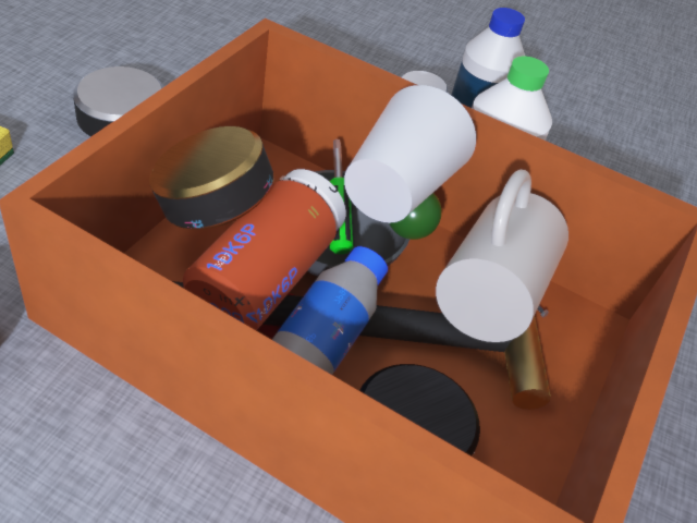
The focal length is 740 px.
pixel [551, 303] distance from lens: 63cm
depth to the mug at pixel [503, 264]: 50cm
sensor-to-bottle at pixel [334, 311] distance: 50cm
